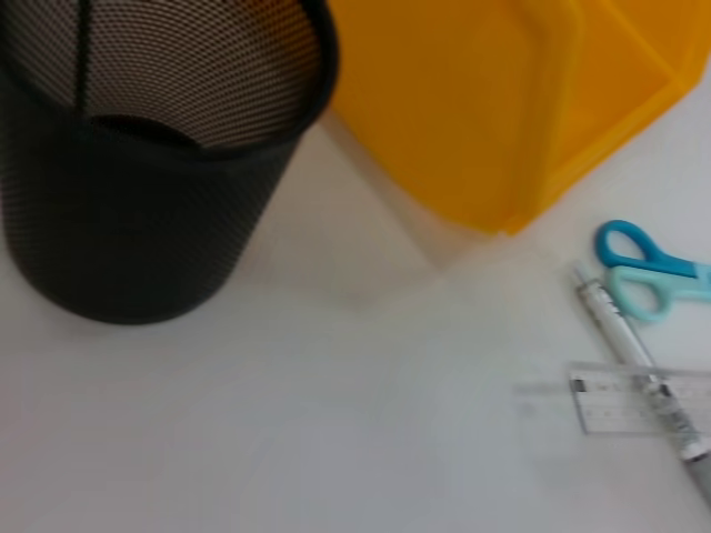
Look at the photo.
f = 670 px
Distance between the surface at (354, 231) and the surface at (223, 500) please 11.6 cm or so.
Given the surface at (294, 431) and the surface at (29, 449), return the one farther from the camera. The more distant is the surface at (294, 431).
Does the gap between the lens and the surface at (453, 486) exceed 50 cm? no
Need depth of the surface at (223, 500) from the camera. Depth: 21.3 cm.
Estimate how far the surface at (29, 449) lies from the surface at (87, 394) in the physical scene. 2.2 cm
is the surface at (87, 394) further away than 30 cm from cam no
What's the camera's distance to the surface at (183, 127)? Looks like 24.4 cm.
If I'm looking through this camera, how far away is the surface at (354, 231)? Close to 27.7 cm.
